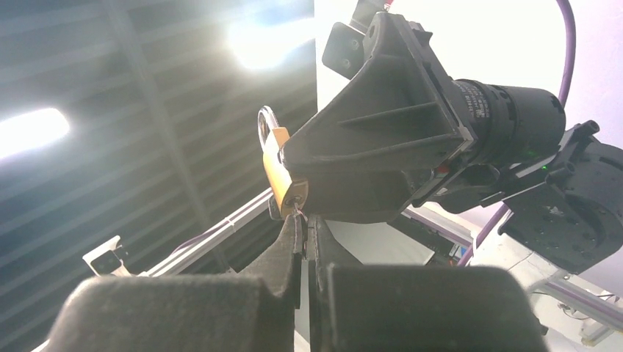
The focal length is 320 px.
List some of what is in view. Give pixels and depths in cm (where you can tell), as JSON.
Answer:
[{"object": "brass padlock", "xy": [281, 177], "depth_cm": 14.5}, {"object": "key", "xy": [297, 211]}]

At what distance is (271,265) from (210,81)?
2.308 meters

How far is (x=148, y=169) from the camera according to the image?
2108mm

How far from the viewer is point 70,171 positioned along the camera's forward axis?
175.7cm

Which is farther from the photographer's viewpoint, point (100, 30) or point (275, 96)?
point (275, 96)

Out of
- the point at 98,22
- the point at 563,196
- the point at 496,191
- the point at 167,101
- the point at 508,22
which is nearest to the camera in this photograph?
the point at 563,196

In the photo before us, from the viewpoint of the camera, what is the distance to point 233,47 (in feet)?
7.192

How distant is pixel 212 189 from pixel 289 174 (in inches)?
102.34

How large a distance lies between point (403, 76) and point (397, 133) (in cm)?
3.6

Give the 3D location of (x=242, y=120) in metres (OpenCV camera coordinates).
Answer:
(-0.553, -0.469, 2.544)

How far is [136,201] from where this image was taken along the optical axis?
2.138 meters

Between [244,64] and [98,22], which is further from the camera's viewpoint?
[244,64]

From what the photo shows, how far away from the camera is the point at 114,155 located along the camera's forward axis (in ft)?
6.212

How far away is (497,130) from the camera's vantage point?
19.7 centimetres

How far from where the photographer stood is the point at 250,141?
2702 mm

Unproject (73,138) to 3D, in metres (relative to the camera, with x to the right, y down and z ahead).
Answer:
(-1.280, -0.221, 1.693)

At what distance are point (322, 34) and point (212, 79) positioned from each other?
1628 millimetres

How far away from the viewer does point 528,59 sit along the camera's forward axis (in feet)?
1.602
